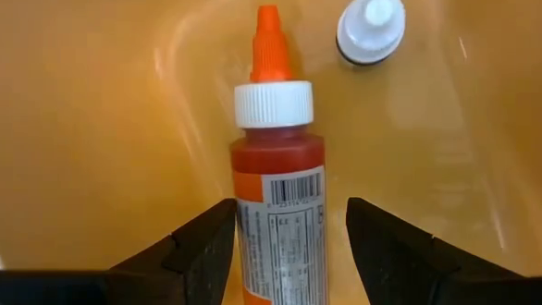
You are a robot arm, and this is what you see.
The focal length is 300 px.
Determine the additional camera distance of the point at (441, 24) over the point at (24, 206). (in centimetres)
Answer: 2.2 cm.
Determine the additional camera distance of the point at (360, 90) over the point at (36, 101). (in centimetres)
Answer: 2.8 cm.
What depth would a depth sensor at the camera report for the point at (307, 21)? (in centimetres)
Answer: 11.3 cm.
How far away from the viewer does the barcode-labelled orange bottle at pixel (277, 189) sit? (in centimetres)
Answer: 9.7 cm.
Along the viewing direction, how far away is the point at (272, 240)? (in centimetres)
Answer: 10.0 cm.
